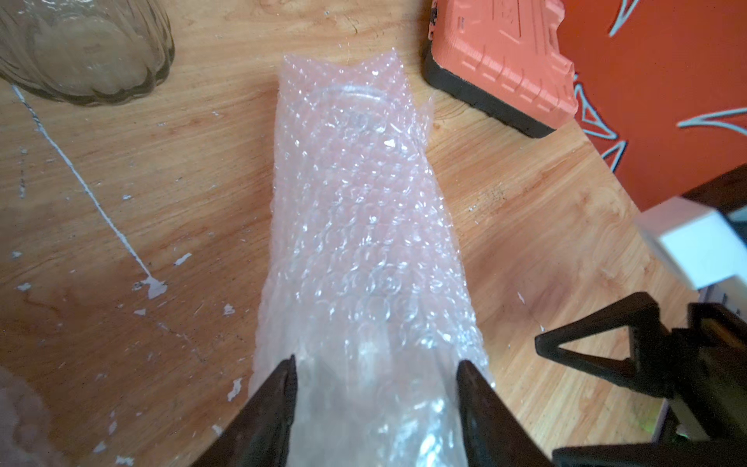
I need the bubble wrap at (367, 307) at the orange tool case at (496, 62). Do I move it left or right in the picture? right
Quick one: is the bubble wrap at (367, 307) closer to the lens than the orange tool case at (496, 62), or farther? closer
vertically in the picture, does the bubble wrap at (367, 307) go down or up to reach the orange tool case at (496, 62)? up
